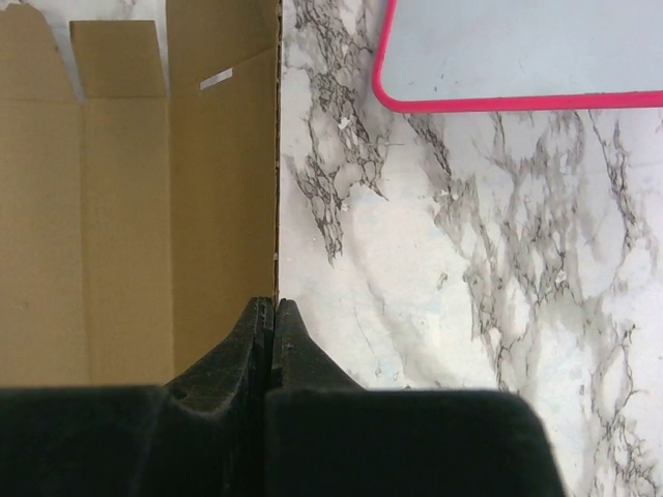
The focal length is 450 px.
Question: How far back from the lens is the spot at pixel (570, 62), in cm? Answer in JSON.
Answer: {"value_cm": 22.2}

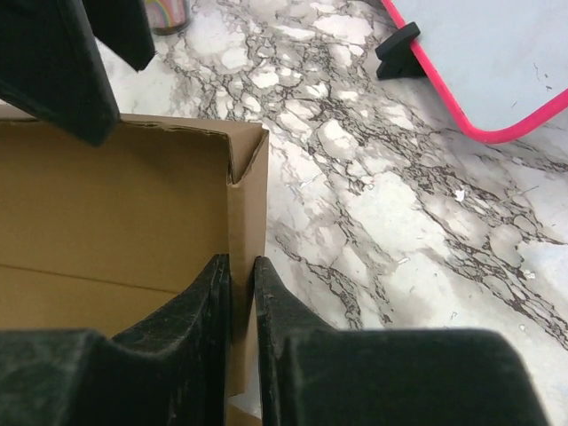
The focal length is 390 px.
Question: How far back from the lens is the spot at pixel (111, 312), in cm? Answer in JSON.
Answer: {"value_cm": 17.7}

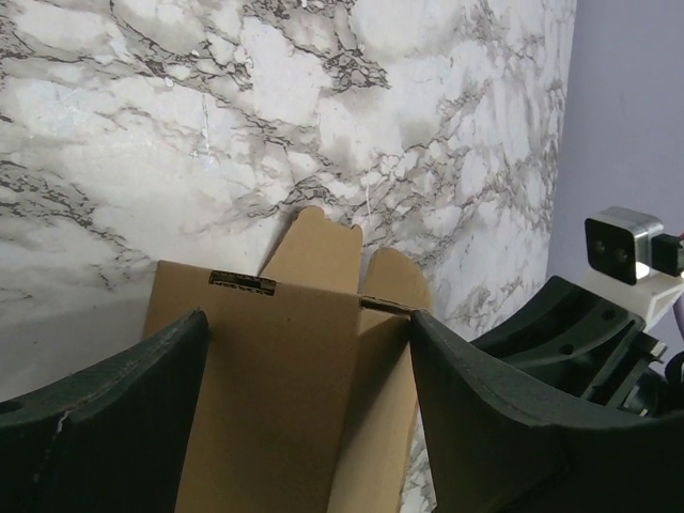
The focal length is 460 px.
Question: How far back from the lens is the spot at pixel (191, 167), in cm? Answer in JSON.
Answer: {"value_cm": 18.1}

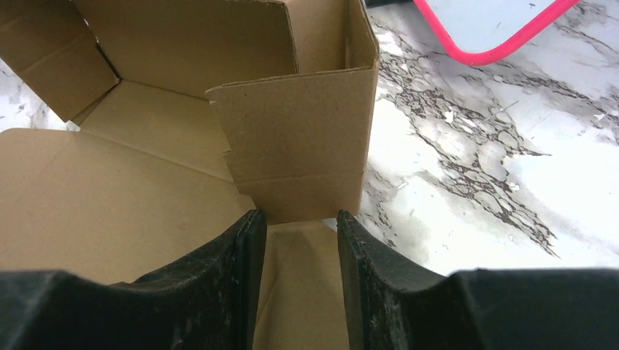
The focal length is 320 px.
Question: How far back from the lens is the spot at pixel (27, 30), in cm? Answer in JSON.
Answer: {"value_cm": 17.7}

